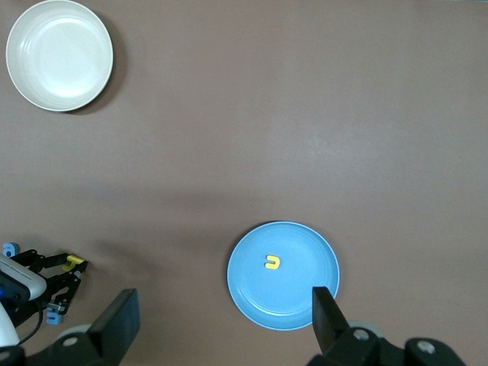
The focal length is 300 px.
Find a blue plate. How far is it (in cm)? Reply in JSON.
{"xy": [284, 258], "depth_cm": 53.8}
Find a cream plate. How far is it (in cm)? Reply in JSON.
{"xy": [59, 51], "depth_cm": 54.7}
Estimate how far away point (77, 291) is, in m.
0.570
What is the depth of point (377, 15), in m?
0.517
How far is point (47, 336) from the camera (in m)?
0.579
